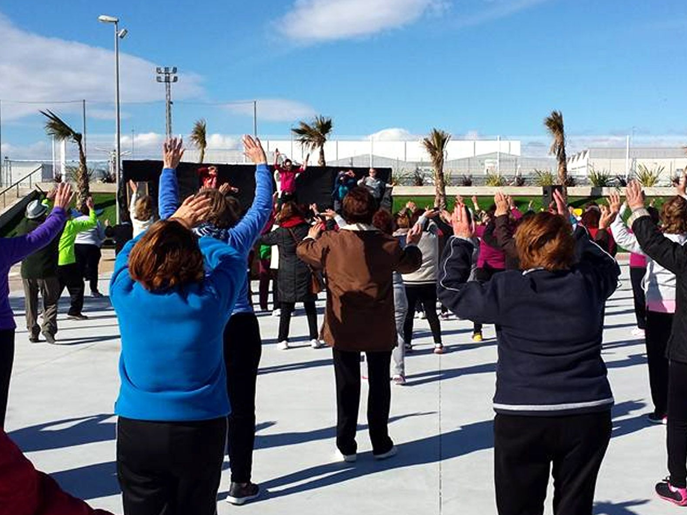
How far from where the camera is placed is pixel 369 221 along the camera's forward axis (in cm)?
506

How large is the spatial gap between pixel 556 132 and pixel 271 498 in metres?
27.7

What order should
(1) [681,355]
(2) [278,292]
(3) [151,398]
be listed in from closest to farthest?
(3) [151,398] < (1) [681,355] < (2) [278,292]

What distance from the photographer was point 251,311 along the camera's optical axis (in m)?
4.59

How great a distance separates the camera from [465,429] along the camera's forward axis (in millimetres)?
5617

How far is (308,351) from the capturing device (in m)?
8.60

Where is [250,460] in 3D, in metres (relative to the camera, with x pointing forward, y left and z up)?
(4.37, 0.53, -1.17)

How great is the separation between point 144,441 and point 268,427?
2879 mm

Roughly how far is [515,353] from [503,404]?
0.71 feet

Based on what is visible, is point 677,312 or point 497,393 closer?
point 497,393

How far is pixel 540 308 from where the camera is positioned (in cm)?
301

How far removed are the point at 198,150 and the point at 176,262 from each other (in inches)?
1608

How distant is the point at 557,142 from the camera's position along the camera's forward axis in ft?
97.7

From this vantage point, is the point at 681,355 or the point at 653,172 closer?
the point at 681,355

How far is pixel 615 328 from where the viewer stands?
32.7 feet

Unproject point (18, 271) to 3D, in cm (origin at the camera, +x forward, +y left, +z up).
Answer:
(1786, 752, -32)

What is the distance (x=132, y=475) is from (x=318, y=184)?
17.0m

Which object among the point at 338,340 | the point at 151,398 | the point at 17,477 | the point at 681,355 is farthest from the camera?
the point at 338,340

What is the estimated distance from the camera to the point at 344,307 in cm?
494

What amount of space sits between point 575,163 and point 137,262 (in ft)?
168

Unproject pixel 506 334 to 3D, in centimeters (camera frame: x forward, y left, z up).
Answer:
(311, -69, -32)

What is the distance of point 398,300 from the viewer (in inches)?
297

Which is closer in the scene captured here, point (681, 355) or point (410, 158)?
point (681, 355)
